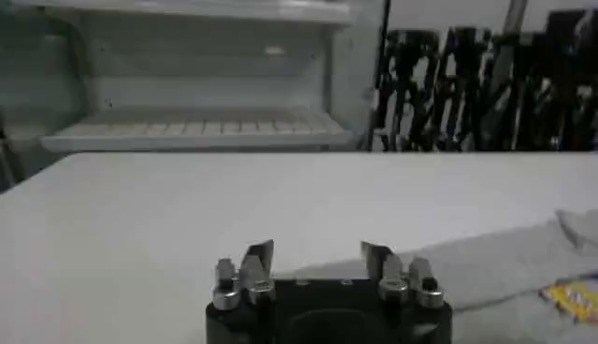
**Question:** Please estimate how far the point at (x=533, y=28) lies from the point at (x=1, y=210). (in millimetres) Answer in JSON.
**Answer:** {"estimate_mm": 2264}

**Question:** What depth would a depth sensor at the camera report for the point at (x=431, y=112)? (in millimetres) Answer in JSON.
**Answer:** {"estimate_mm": 1212}

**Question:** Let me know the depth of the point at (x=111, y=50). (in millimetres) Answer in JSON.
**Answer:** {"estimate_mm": 1108}

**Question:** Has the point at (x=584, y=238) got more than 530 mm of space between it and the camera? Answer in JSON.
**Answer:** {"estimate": false}

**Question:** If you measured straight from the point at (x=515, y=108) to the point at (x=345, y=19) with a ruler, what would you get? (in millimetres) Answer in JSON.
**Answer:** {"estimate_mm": 832}

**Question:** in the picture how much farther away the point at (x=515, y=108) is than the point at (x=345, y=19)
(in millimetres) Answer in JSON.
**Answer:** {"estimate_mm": 318}

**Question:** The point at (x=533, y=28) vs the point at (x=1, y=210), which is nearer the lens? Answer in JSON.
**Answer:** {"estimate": "point at (x=1, y=210)"}

